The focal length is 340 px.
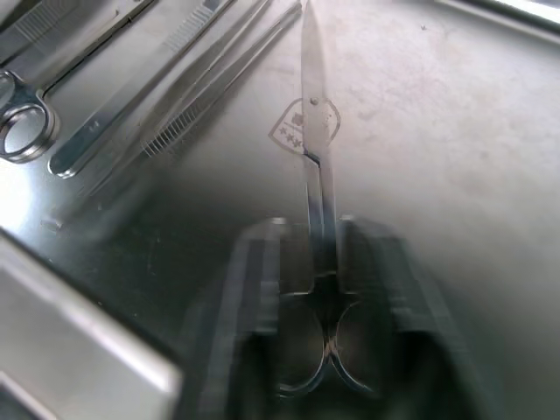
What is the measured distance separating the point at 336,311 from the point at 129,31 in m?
0.138

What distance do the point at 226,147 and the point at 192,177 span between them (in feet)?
0.051

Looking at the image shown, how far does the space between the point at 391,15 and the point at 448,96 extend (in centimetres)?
4.2

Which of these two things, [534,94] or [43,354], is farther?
[534,94]

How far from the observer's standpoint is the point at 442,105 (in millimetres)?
120

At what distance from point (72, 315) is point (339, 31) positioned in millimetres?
136

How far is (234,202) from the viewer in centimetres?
11.2

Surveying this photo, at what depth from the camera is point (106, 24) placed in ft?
0.474

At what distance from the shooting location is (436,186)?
0.362ft

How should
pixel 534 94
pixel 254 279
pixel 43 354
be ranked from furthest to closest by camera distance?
pixel 534 94 > pixel 43 354 > pixel 254 279

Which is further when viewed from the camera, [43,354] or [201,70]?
[201,70]

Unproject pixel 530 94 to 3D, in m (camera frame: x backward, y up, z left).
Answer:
(-0.119, 0.040, -0.089)

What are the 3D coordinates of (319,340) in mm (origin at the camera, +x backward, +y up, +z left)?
(-90, -35, -11)

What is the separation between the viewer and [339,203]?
10.9 centimetres

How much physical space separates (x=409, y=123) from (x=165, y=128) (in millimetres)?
87

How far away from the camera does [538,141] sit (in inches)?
4.47

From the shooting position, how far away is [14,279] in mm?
105

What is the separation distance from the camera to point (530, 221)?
10.5 cm

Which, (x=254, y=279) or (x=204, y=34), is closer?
(x=254, y=279)

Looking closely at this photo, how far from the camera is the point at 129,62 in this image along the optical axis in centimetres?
13.7

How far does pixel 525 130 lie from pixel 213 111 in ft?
0.358

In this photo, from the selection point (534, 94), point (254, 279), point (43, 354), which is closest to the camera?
point (254, 279)

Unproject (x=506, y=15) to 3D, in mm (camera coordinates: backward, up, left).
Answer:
(-129, 73, -87)
